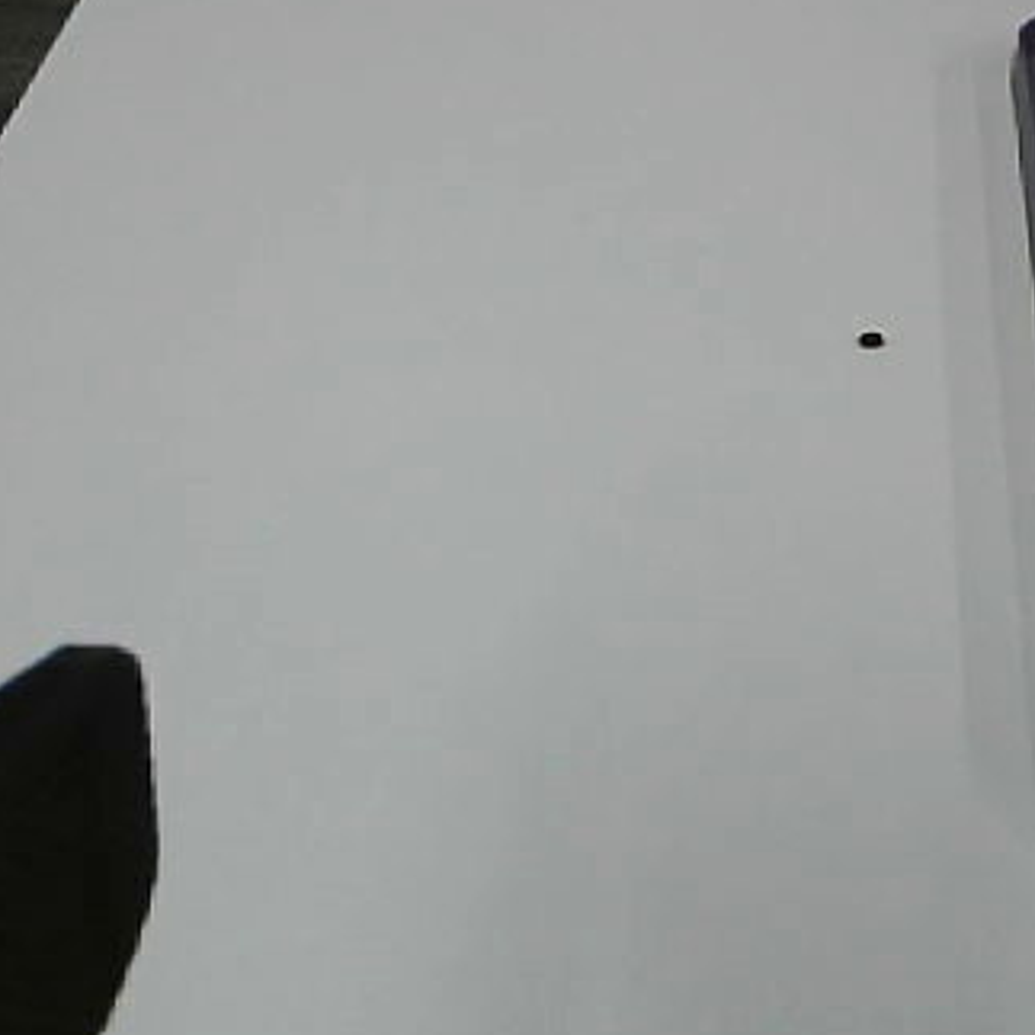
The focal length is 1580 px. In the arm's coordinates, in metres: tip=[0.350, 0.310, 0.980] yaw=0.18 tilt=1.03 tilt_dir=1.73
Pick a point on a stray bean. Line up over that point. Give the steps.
Stray bean: at (866, 334)
Going straight down, the gripper lands: below the picture
Error right in the picture ≈ 0.072 m
Error up in the picture ≈ 0.264 m
Picture right, in the arm's axes = (cos(yaw), sin(yaw)) = (cos(0.18), sin(0.18)) = (0.984, 0.179)
Picture up, in the arm's axes = (-sin(yaw), cos(yaw)) = (-0.179, 0.984)
Move = error right × picture right + error up × picture up = 0.072 × (0.984, 0.179) + 0.264 × (-0.179, 0.984) = (0.024, 0.273) m
New position = tip + move = (0.350, 0.310) + (0.024, 0.273) = (0.374, 0.583) m
Distance to move = √(0.024² + 0.273²) = 0.274 m
Lined up before moving (within 0.02 m)? 0.274 ≥ 0.02, so no
